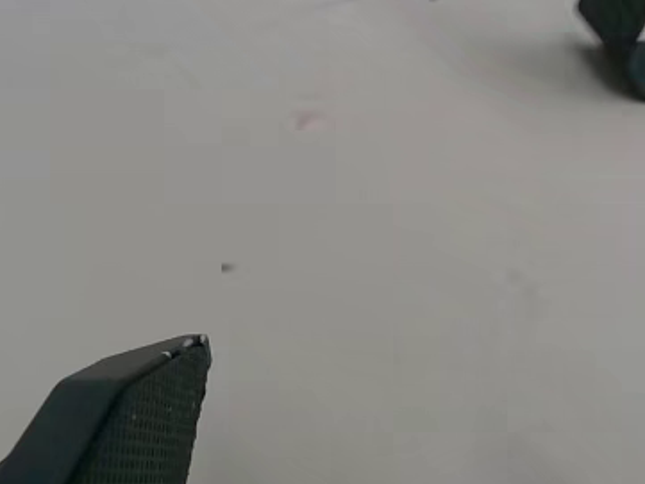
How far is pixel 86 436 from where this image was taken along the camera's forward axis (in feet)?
0.222

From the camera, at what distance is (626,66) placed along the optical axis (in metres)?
0.307

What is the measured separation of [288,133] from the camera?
25.0 cm

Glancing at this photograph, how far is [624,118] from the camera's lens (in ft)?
0.976

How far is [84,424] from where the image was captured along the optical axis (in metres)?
0.070

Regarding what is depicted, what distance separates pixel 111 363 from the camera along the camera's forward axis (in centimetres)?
8.5

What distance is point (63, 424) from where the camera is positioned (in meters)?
0.070

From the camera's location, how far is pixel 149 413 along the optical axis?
0.265 ft
